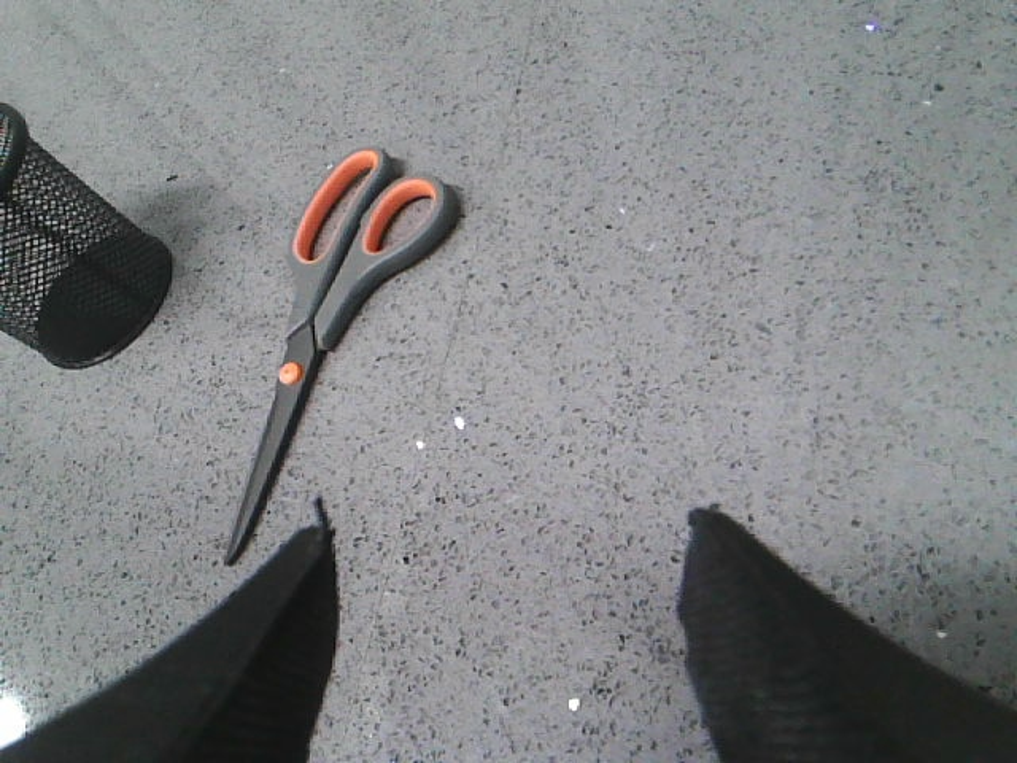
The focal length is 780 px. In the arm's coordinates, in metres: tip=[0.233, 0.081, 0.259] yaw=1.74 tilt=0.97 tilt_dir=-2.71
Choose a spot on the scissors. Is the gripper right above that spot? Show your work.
Scissors: at (337, 278)
Spot straight below the gripper: (696, 706)
Error right in the picture ≈ -0.126 m
Error up in the picture ≈ 0.182 m
Picture right, in the arm's axes = (cos(yaw), sin(yaw)) = (cos(1.74), sin(1.74)) = (-0.168, 0.986)
Picture up, in the arm's axes = (-sin(yaw), cos(yaw)) = (-0.986, -0.168)
Move = error right × picture right + error up × picture up = -0.126 × (-0.168, 0.986) + 0.182 × (-0.986, -0.168) = (-0.158, -0.155) m
Goal = tip + move = (0.233, 0.081) + (-0.158, -0.155) = (0.075, -0.074) m
Length of the move = √((-0.158)² + (-0.155)²) = 0.221 m
Lined up (within 0.02 m)? 0.221 ≥ 0.02, so no
